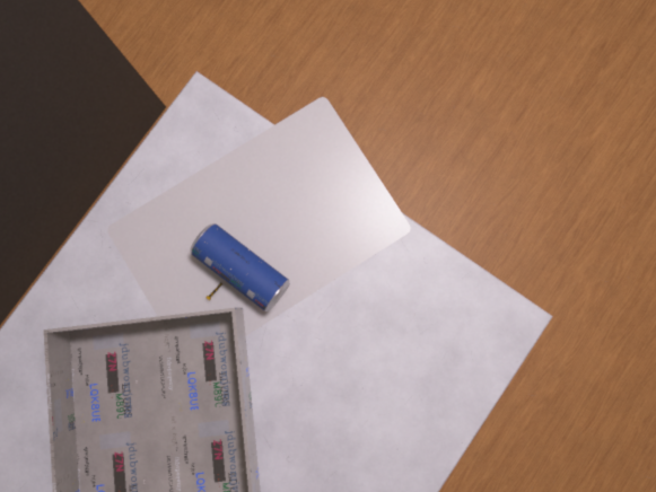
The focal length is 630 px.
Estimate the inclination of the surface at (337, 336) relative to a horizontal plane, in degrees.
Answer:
0°
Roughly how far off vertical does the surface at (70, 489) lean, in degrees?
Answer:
0°
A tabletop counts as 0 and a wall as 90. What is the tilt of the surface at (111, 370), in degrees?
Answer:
0°
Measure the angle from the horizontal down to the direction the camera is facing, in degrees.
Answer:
84°
